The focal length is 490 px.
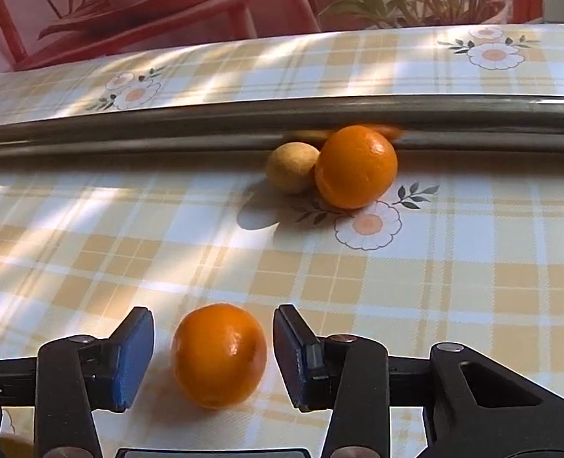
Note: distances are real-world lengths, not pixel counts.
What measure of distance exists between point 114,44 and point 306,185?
472mm

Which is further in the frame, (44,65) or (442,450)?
(44,65)

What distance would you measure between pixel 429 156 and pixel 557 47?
0.148 meters

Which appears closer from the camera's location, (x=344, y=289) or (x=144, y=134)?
(x=344, y=289)

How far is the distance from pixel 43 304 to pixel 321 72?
8.82 inches

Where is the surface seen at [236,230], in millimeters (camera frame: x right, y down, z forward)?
(-22, 1, 234)

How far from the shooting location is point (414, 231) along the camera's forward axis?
0.210 m

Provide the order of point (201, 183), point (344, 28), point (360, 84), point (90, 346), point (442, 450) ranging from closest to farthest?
point (442, 450) → point (90, 346) → point (201, 183) → point (360, 84) → point (344, 28)

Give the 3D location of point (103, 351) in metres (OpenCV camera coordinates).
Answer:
(-0.038, 0.027, 0.099)

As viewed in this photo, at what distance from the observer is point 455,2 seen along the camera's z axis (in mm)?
701

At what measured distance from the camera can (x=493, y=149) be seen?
0.219 meters

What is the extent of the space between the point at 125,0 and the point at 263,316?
1.668 feet

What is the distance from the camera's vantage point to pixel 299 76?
31.5cm

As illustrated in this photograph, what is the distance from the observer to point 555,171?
209 millimetres

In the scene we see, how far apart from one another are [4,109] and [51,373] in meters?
0.421

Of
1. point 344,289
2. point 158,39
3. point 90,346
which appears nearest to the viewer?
point 90,346

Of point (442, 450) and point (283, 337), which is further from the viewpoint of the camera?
point (283, 337)

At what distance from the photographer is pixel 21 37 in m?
0.532

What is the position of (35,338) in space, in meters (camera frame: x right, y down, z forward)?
(-0.120, 0.056, 0.216)

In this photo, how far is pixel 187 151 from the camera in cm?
27.4

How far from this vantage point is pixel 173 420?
0.577ft

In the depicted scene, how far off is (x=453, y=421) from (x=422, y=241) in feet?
0.468

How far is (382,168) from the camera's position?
0.209 meters
